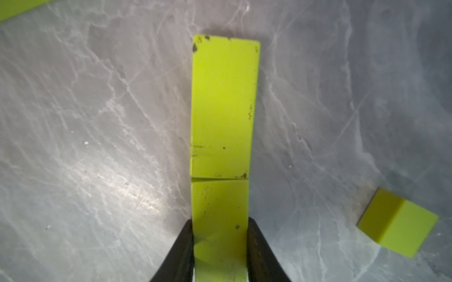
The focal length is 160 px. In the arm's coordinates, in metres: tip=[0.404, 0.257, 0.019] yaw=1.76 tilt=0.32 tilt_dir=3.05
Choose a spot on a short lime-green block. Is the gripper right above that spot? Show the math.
Short lime-green block: pixel (397, 223)
Spot straight below the gripper: (222, 228)
Error right in the picture ≈ 0.105 m
Error up in the picture ≈ 0.003 m
Picture right, in the arm's axes = (cos(yaw), sin(yaw)) = (cos(1.76), sin(1.76)) = (-0.188, 0.982)
Picture up, in the arm's axes = (-sin(yaw), cos(yaw)) = (-0.982, -0.188)
Move = error right · picture right + error up · picture up = 0.105 · (-0.188, 0.982) + 0.003 · (-0.982, -0.188) = (-0.023, 0.103) m
New position = tip + move = (0.404, 0.257) + (-0.023, 0.103) = (0.381, 0.360) m
Length of the move = √((-0.023)² + 0.103²) = 0.106 m
Lined up (within 0.02 m)? 0.106 ≥ 0.02, so no
